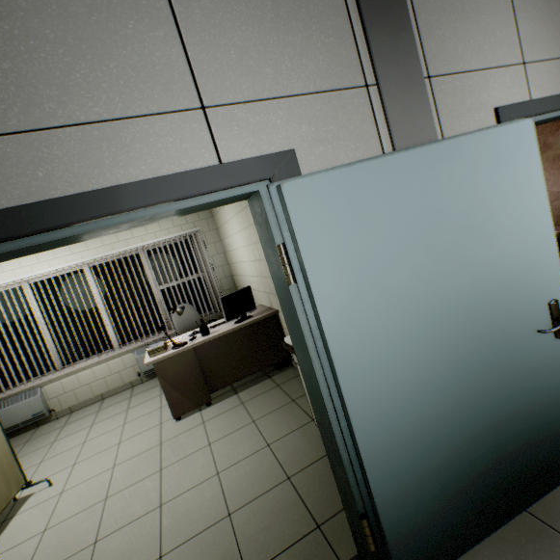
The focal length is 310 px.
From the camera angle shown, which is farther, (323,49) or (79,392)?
(79,392)

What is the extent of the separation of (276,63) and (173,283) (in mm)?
5242

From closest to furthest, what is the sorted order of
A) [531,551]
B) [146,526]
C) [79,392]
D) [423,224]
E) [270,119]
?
[270,119]
[423,224]
[531,551]
[146,526]
[79,392]

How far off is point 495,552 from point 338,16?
9.01ft

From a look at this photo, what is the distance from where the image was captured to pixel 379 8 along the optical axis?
146 centimetres

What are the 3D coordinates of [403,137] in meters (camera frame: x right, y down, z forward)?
(0.62, -0.72, 1.54)

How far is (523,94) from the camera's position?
189cm

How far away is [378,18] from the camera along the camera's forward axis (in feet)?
4.80

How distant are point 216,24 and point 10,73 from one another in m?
0.75

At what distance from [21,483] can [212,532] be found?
2.45m

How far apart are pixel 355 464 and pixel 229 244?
466cm

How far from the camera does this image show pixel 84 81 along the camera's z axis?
1.06 meters

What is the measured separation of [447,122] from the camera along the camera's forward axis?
65.7 inches

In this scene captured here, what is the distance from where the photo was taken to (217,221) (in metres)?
5.99

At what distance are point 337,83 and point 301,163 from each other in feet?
1.43

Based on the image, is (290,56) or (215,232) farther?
(215,232)

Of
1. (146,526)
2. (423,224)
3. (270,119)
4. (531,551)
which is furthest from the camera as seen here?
(146,526)

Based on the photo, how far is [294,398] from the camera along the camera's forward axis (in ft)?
11.9

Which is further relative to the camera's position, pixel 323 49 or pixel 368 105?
pixel 368 105

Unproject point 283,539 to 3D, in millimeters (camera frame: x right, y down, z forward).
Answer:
(25, 1660, 2008)

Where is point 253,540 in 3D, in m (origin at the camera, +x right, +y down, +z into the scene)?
(-0.17, 1.71, 2.06)

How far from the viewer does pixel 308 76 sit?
137 centimetres

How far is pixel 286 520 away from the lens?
7.00 feet
